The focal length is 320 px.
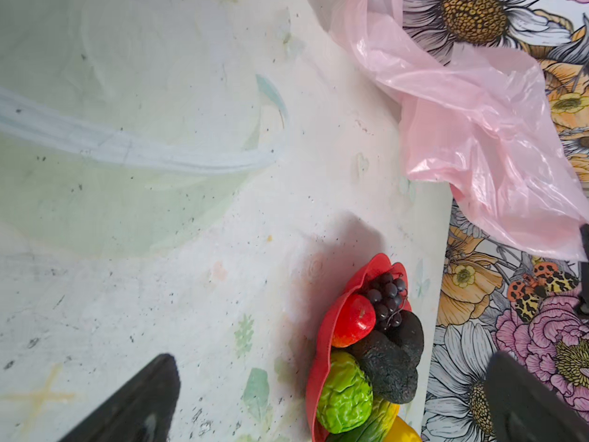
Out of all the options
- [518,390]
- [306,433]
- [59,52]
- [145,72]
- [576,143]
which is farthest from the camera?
[576,143]

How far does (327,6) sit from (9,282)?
0.359 m

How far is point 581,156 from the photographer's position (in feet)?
1.966

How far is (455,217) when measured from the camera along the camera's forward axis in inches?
35.27

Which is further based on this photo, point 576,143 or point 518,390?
point 576,143

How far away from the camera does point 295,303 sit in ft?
1.166

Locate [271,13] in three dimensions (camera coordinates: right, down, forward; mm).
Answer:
(-20, -181, 288)

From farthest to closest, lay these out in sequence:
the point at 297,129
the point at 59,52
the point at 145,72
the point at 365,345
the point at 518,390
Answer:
the point at 365,345
the point at 297,129
the point at 145,72
the point at 59,52
the point at 518,390

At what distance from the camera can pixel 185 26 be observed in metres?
0.231

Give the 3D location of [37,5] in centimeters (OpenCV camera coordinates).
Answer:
(-13.1, -10.5, 17.4)

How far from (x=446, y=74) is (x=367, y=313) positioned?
9.85 inches

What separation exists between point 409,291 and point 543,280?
0.400m

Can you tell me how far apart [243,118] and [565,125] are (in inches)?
24.34

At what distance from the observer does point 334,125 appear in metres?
0.378

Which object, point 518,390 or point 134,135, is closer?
point 518,390

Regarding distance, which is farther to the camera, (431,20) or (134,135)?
(431,20)

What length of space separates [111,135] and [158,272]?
8.9 centimetres

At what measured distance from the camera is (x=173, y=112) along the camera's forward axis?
0.763ft

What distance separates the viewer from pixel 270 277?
32.3 cm

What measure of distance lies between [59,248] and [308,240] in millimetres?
220

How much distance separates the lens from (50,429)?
204 millimetres

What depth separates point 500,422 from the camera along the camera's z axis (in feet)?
0.278

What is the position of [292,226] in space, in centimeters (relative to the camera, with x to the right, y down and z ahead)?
(-0.1, 0.5, 33.8)
